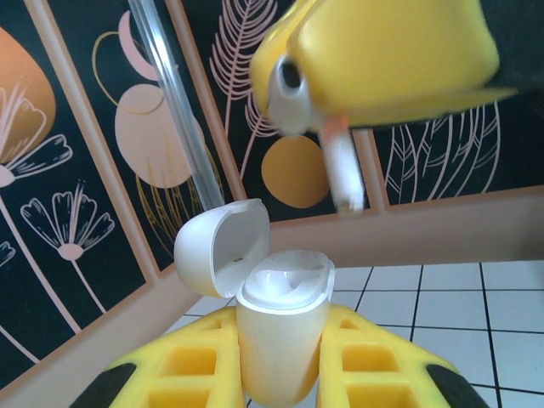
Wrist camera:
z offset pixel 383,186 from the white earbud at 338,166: 657 millimetres
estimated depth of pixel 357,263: 808 millimetres
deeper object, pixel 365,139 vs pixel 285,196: pixel 285,196
